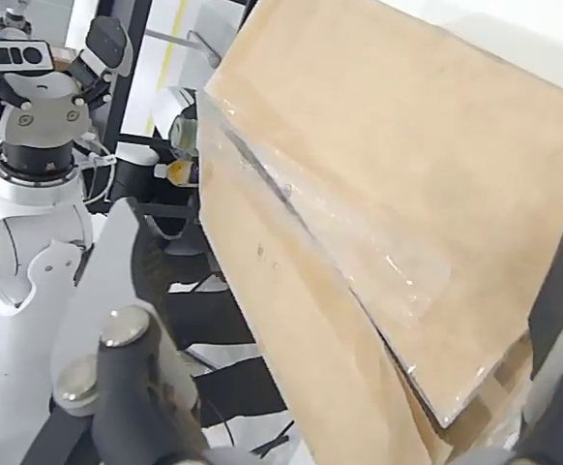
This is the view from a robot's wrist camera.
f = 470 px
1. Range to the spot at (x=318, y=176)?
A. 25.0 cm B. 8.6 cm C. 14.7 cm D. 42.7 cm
A
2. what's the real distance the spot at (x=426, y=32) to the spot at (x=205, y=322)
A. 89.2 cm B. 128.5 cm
A
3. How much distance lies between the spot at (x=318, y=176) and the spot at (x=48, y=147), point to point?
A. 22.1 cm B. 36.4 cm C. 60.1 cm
B
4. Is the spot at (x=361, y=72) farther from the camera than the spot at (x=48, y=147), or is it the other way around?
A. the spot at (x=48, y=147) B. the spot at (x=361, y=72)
A
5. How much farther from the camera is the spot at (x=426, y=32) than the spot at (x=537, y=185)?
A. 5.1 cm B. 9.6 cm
A
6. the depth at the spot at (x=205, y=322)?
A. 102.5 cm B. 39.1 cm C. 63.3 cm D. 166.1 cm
A
